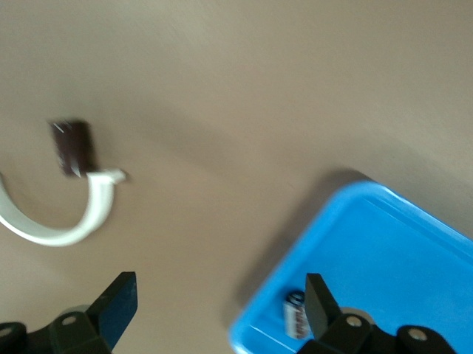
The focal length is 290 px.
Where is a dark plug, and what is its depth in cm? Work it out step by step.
Pixel: (75, 147)
Opposite edges: (68, 120), (82, 176)
Size in pixels = √((82 - 68)² + (176 - 120)²) = 58 px
Actual size ≈ 6.2 cm
Distance = focal length · actual size / size in pixels = 290 · 6.2 / 58 = 31.0 cm
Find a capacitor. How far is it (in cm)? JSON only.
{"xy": [295, 313], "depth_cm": 32.7}
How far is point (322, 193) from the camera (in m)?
0.306
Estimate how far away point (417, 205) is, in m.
0.296
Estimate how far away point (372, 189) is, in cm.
26.6
